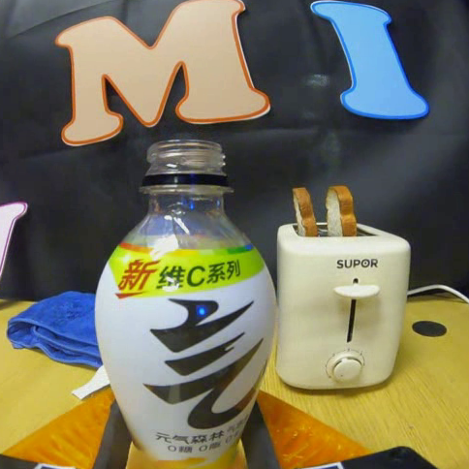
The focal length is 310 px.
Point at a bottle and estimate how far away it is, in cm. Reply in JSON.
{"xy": [186, 291], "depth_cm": 8.2}
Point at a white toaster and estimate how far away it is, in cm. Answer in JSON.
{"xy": [341, 288], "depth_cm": 25.9}
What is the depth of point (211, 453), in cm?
9.9
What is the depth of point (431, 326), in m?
0.385
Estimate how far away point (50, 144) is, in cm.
59.0
